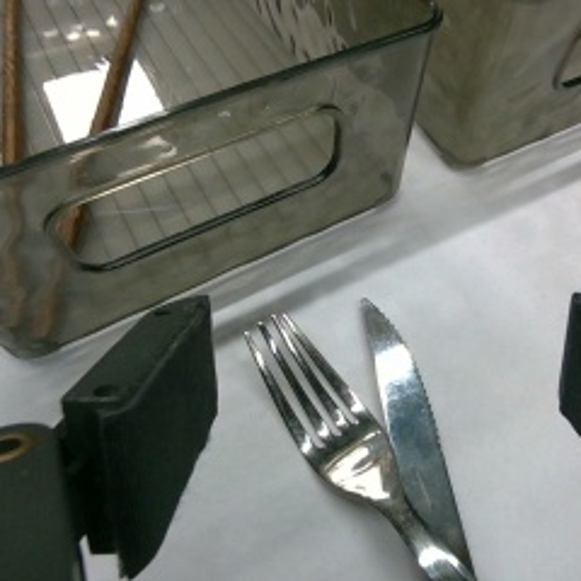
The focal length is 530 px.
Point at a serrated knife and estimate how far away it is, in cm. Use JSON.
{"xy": [410, 427], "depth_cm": 16.3}
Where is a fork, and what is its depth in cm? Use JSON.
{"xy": [347, 446], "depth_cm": 16.0}
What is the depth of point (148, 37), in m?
0.249
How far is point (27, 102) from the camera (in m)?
0.224
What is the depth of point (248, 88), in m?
0.127
